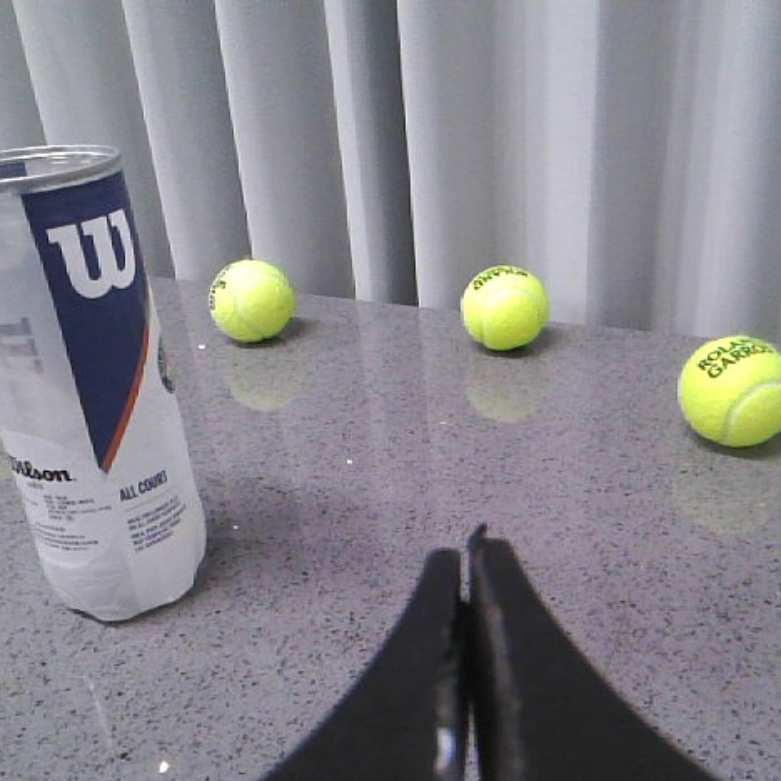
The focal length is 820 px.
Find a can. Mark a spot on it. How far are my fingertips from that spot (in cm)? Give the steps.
Where the fingertips would meet: pixel (476, 606), depth ≈ 11.7 cm
Can: pixel (35, 234), depth ≈ 29.5 cm
Ahead = object depth - fingertip depth = 29.5 - 11.7 = 17.8 cm
Right of the fingertips ≈ -15.3 cm
Down from the fingertips ≈ -8.4 cm
Total distance = sqrt(ahead^2 + right^2 + down^2) = sqrt(17.8^2 + (-15.3)^2 + (-8.4)^2) = 24.9 cm
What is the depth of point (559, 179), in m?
0.669
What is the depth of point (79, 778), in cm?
31.6
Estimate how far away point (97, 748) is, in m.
0.328
